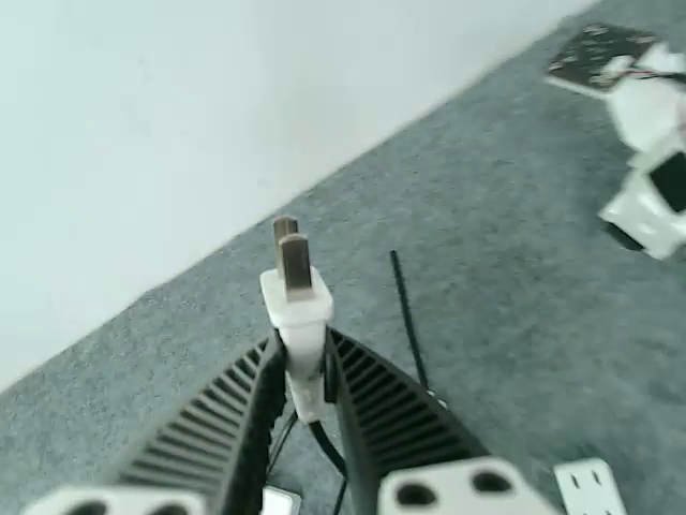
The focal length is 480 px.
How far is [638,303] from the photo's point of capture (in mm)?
349

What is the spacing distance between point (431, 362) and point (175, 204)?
0.26 meters

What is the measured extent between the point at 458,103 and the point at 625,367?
0.29m

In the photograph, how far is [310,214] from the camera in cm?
48.0

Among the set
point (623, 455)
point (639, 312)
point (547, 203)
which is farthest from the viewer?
point (547, 203)

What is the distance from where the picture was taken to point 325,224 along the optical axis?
1.536 feet

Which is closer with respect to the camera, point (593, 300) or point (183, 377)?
point (593, 300)

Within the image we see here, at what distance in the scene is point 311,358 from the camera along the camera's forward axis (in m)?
0.12

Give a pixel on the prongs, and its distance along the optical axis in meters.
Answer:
(287, 245), 0.107 meters

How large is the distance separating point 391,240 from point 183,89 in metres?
0.21

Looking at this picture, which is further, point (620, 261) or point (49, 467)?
point (49, 467)

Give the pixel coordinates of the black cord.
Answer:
(323, 440)

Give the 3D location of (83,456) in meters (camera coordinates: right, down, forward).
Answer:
(-0.229, 0.176, 0.430)

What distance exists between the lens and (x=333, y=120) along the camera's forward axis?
17.31 inches

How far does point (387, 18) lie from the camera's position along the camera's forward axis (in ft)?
1.27

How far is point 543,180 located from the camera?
0.42 metres

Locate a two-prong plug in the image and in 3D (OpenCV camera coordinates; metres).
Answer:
[292,299], at (-0.012, 0.010, 0.114)

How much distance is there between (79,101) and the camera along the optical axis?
326 millimetres

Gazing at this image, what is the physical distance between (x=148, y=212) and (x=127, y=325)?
5.23 inches

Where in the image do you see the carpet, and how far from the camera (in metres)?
[515, 269], 0.389 metres

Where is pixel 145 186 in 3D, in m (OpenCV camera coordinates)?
(-0.161, -0.059, 0.397)
